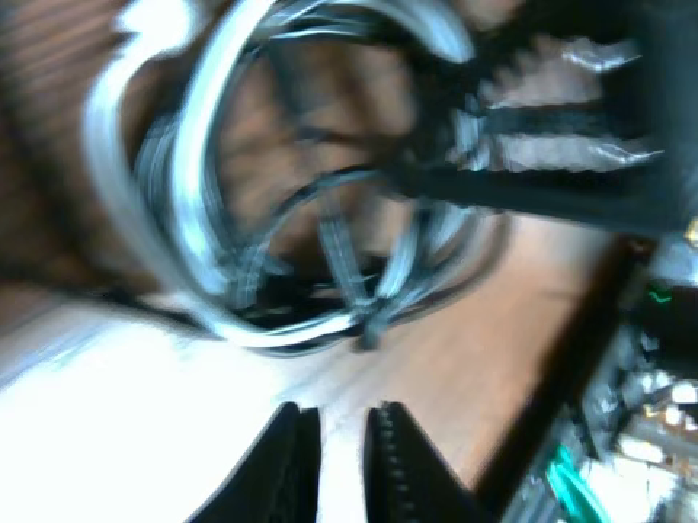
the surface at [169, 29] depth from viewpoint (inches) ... 5.2
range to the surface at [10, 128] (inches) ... 4.4
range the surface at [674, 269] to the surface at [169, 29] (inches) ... 14.4
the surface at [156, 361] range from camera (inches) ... 5.5
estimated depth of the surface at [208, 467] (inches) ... 6.0
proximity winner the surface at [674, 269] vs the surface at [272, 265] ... surface at [272, 265]
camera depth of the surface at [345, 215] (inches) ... 7.1
